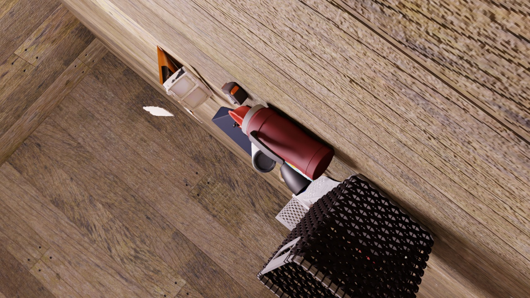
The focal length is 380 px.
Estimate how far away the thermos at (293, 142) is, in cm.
81.7
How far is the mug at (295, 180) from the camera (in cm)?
121.5
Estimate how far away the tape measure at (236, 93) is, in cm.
92.7
